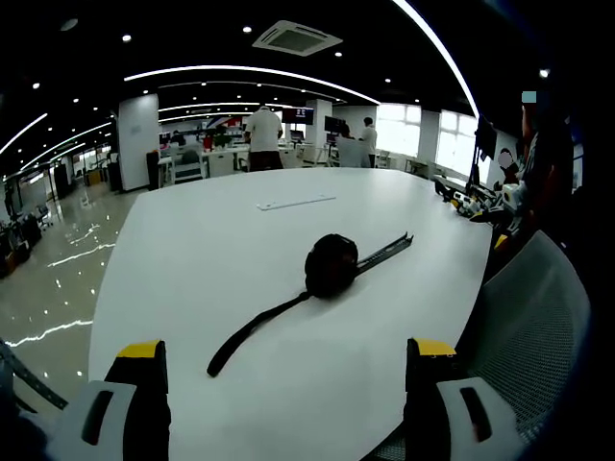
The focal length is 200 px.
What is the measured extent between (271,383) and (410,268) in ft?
1.07

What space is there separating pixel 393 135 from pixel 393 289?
6779 millimetres

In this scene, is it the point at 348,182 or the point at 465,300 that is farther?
the point at 348,182

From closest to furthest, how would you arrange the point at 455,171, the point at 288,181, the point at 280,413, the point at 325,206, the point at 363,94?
the point at 280,413
the point at 325,206
the point at 288,181
the point at 455,171
the point at 363,94

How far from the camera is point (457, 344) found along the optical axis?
0.20 metres

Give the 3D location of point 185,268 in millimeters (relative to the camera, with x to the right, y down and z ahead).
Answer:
(-208, 52, 339)

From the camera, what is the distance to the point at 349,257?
28.3cm

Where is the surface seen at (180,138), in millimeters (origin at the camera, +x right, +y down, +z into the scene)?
(-2883, -2519, 3967)

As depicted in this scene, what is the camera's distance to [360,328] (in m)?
0.24

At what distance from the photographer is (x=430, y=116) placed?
4.07 m

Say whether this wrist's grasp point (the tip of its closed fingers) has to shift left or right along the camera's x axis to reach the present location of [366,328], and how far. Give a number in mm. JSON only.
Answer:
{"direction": "right", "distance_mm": 90}

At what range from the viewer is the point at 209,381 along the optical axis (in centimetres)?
17.0

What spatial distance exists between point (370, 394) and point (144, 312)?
1.080ft

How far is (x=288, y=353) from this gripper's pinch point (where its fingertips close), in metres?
0.12

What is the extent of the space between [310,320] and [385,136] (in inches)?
276.63

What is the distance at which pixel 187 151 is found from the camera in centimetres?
258.9

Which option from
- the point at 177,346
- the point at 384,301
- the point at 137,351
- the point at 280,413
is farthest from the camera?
the point at 384,301

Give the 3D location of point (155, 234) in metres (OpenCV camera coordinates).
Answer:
(-0.373, -0.016, 0.442)

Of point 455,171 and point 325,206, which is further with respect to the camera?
point 455,171

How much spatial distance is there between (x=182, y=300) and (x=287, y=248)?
0.741 ft

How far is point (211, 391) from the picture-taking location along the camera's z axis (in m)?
0.16

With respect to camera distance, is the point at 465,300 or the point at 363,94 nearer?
the point at 465,300

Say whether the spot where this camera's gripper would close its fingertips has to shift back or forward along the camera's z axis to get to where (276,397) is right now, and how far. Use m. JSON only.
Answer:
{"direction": "forward", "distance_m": 0.050}

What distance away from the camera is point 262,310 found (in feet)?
0.89

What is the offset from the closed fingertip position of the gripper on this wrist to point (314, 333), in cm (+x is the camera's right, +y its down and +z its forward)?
(1.9, 6.0, 12.5)

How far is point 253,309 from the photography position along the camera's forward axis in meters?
0.27

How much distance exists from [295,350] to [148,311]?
0.23m
